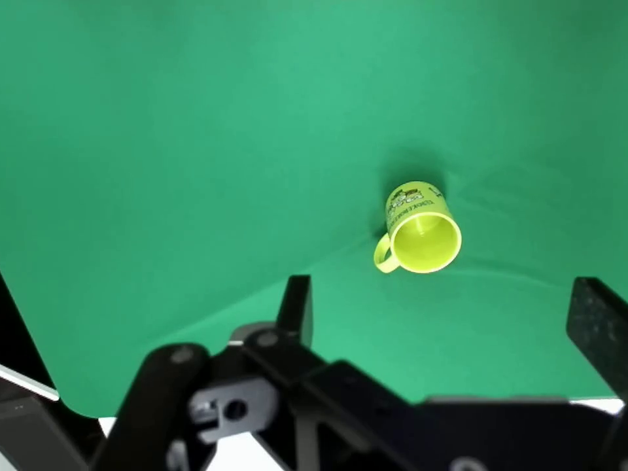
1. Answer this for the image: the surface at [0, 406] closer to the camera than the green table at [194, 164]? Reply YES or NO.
NO
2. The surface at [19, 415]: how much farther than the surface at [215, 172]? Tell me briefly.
29.3 inches.
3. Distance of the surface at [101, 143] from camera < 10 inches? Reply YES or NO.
NO
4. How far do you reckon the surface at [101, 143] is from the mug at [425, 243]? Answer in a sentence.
My estimate is 17.3 inches.
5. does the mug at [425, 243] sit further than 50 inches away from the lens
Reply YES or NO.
NO
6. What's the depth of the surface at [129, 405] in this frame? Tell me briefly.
Estimated at 3.6 inches.
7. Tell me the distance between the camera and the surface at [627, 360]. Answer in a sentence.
It's about 4.8 inches away.
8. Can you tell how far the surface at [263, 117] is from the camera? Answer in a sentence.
I'd estimate 23.9 inches.
